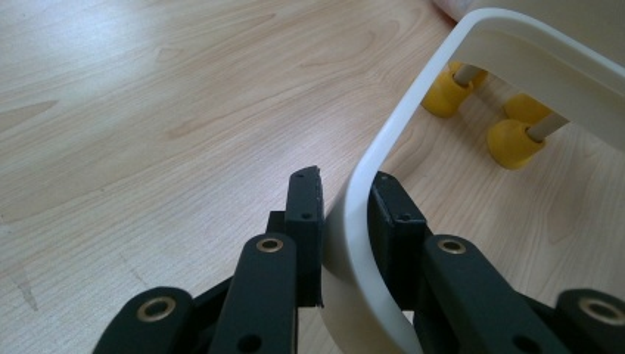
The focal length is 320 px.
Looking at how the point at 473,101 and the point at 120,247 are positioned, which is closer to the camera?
the point at 120,247

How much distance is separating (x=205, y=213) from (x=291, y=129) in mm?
80

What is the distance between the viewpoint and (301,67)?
0.814 feet

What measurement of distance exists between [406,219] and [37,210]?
0.552 ft

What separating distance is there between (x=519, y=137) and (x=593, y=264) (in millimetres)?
107

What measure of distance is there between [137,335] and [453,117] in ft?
0.91

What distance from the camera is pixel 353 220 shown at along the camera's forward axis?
82 mm

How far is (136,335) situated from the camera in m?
0.05

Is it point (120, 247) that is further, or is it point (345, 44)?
point (345, 44)

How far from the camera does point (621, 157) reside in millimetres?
321

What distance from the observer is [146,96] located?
19.6 centimetres

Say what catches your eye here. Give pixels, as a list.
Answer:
- white frame ring (354, 221)

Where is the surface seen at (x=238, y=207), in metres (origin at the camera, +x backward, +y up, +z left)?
(-0.178, -0.017, 0.041)

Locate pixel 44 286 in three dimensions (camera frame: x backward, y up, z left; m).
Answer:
(-0.136, -0.047, 0.114)

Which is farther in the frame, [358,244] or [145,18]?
[145,18]

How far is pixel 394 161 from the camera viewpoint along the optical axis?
228mm

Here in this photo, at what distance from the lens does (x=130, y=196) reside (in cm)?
16.4

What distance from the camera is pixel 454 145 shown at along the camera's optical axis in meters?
0.26
